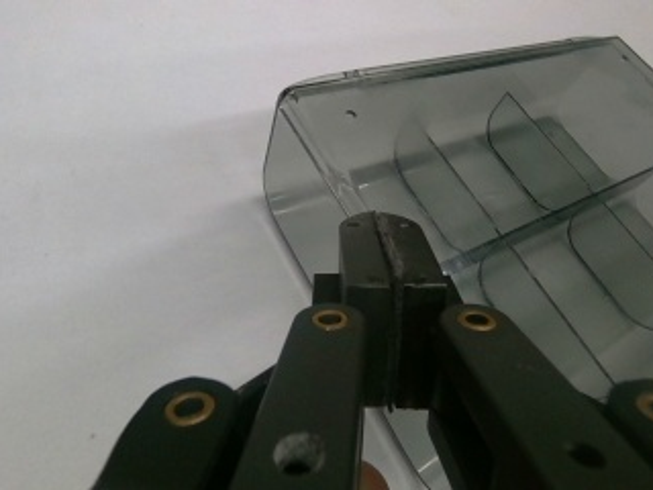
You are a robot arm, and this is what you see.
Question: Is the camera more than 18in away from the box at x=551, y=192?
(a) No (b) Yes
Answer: (a)

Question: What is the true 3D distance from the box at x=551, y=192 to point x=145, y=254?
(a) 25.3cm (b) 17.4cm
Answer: (b)

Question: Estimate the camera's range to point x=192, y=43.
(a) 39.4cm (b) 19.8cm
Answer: (b)

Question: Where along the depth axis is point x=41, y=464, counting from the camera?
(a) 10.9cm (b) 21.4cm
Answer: (a)

